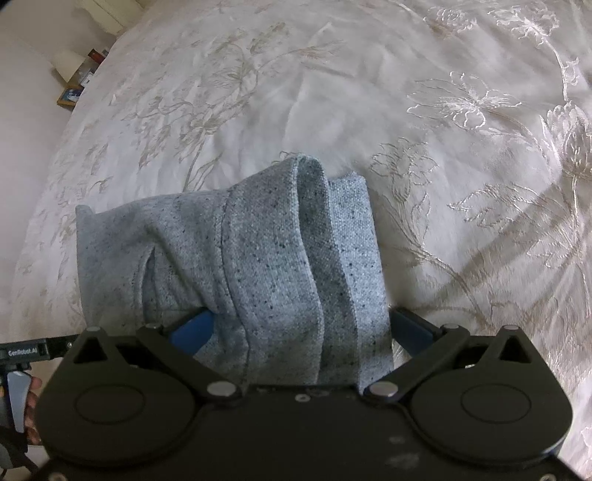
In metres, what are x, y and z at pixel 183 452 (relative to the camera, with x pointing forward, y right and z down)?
(0.039, -0.022, 0.038)

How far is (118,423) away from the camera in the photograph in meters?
0.04

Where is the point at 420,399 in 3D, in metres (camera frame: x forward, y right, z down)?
(0.050, 0.026, 0.032)

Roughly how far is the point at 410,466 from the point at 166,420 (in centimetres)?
4.8

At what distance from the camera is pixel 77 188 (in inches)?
11.14

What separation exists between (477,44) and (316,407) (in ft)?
0.91

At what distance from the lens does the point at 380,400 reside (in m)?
0.05

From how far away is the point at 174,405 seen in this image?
47 millimetres

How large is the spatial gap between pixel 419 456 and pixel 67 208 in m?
0.44

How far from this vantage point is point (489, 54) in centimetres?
14.8

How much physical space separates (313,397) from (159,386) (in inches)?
1.40

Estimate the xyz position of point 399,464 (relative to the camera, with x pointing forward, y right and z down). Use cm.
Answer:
(3.8, 1.8, 4.0)

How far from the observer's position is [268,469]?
0.04 metres

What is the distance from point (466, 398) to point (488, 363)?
0.056 ft

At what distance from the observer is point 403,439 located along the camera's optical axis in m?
0.04

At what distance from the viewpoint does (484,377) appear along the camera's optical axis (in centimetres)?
5.3

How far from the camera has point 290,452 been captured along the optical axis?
0.131ft
